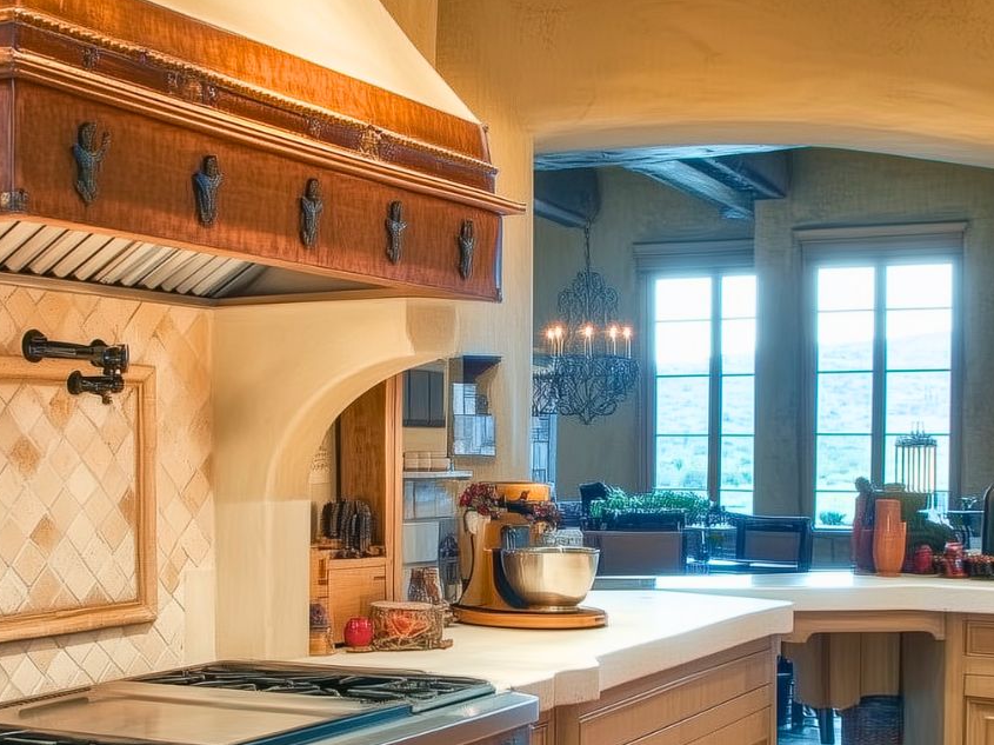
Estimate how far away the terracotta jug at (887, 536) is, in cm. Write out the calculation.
Edges: (889, 496), (889, 576)
Physical size ≈ 30.3 cm
Apparent size = 576 − 496 = 80 px
Focal length ≈ 1540 px
Distance from the camera = focal length × physical size ÷ apparent size = 1540 × 30.3 ÷ 80 = 583.3 cm
